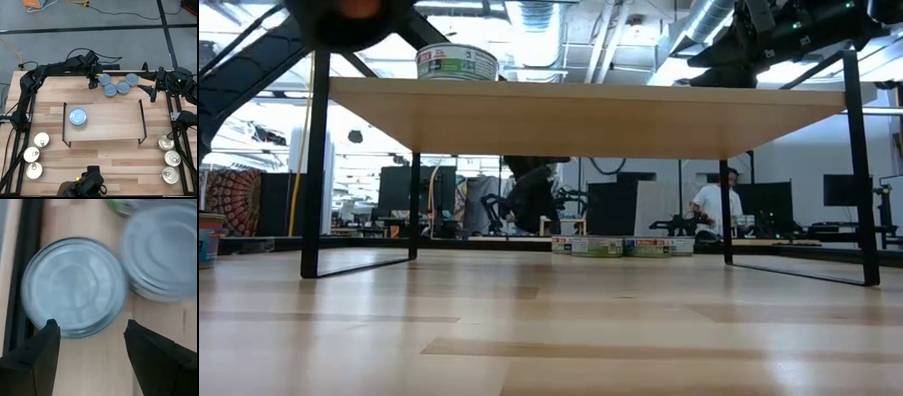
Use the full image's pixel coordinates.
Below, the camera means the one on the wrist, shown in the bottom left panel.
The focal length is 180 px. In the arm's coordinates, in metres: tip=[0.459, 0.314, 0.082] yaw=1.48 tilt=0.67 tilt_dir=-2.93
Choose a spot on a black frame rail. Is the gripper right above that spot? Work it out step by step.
Black frame rail: pixel (15, 292)
Where the gripper would land: (98, 335)
Gap right in the image ≈ -0.079 m
Gap up in the image ≈ 0.042 m
Image right, in the arm's axes = (cos(yaw), sin(yaw)) = (cos(1.48), sin(1.48)) = (0.091, 0.996)
Image up, in the arm's axes = (-sin(yaw), cos(yaw)) = (-0.996, 0.091)
Move = gap right × image right + gap up × image up = -0.079 × (0.091, 0.996) + 0.042 × (-0.996, 0.091) = (-0.049, -0.075) m
Goal = tip + move = (0.459, 0.314) + (-0.049, -0.075) = (0.410, 0.239) m
Distance to move = √((-0.049)² + (-0.075)²) = 0.090 m
Lined up (within 0.02 m)? 0.090 ≥ 0.02, so no
